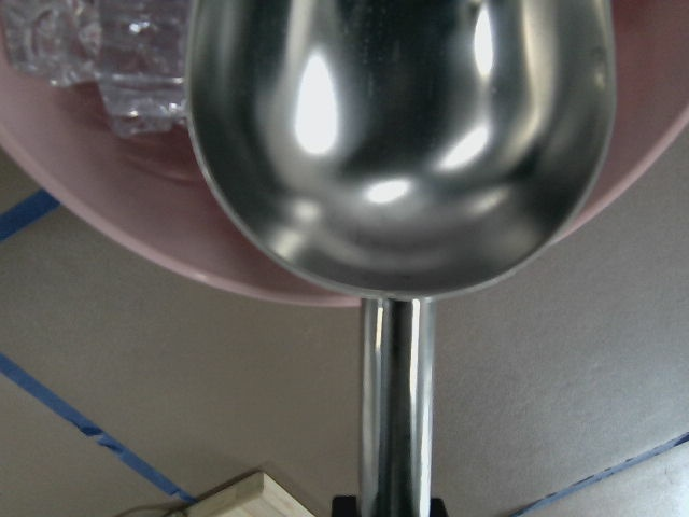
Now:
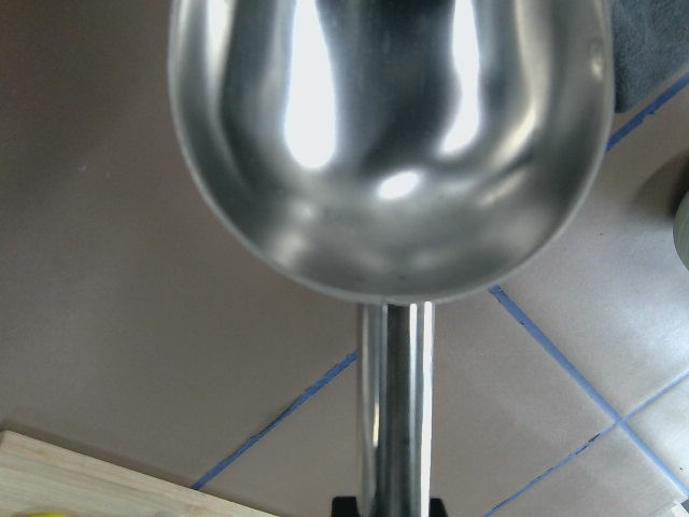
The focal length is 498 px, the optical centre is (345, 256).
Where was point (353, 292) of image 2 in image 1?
moved
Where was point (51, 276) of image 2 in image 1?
hidden
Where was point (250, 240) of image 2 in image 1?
moved
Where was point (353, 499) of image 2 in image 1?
on the gripper
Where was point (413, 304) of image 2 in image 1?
moved
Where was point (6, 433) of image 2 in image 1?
[266, 475]
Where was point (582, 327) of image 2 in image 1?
out of view
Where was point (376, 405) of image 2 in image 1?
moved
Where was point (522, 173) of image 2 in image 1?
moved
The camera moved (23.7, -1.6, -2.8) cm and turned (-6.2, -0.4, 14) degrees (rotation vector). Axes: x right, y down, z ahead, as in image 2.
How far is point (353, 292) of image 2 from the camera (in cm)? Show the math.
Same point in image 1: it moved, so can't triangulate
Estimated depth ≈ 11.4 cm
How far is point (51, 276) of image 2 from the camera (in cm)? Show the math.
Same point in image 1: hidden, so can't triangulate
Estimated depth ≈ 31.8 cm
